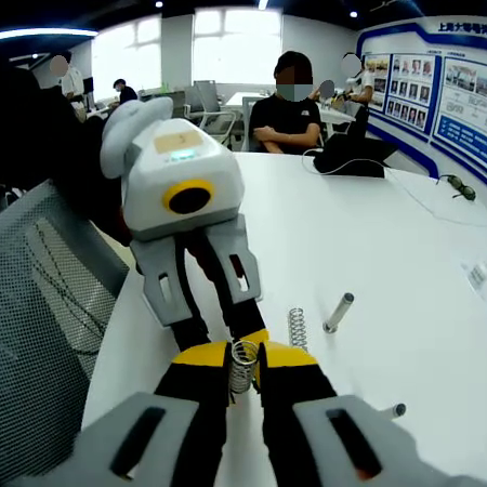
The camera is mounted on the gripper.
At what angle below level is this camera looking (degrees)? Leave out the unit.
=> 41
